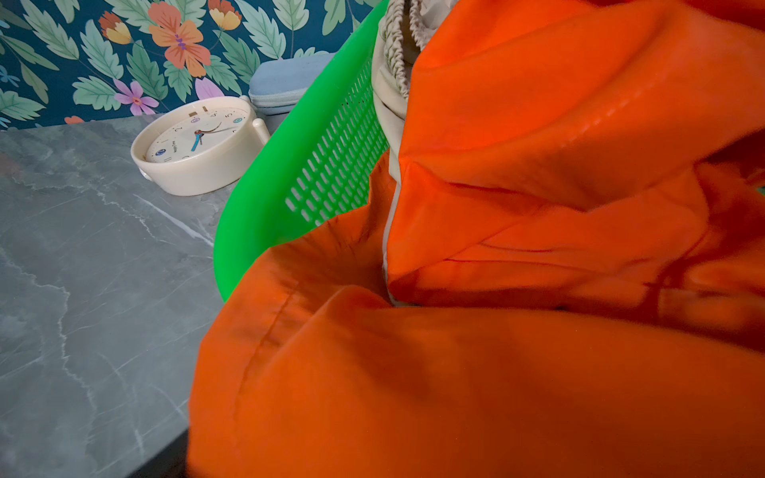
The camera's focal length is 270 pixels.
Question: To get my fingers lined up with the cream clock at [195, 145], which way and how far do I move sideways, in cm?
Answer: left 21.5 centimetres

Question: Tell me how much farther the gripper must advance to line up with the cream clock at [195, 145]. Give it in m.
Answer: roughly 0.231 metres

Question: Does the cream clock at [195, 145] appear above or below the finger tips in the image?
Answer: above

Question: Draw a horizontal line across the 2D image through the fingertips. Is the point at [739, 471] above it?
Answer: no

